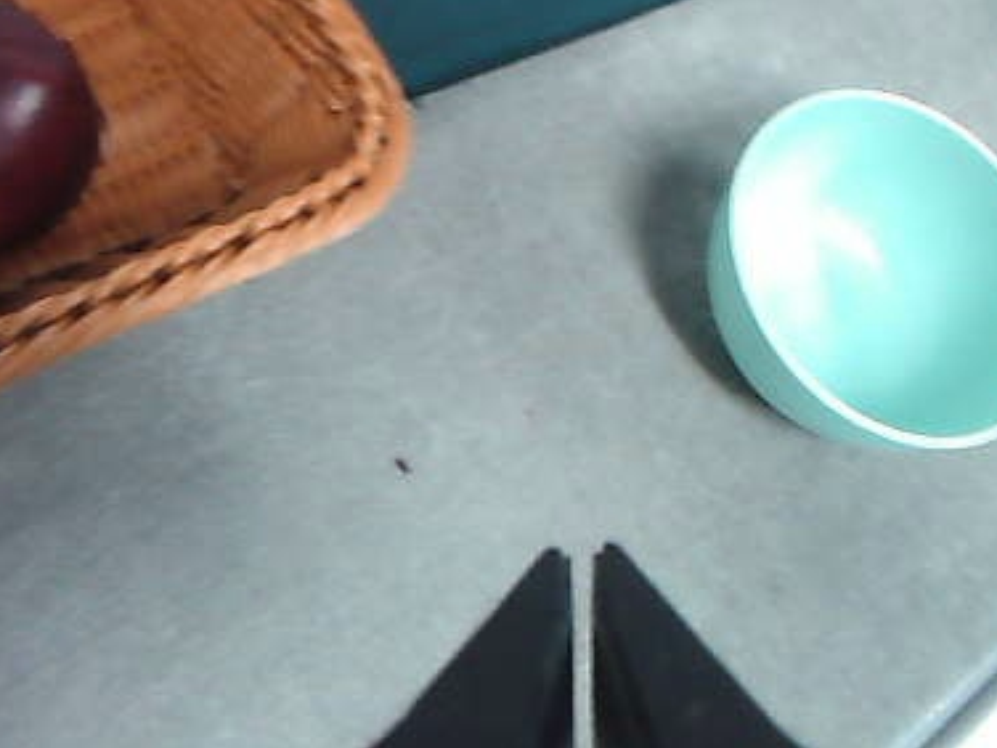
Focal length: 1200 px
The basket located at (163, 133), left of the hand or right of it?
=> Left
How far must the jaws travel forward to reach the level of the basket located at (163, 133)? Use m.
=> 0.243 m
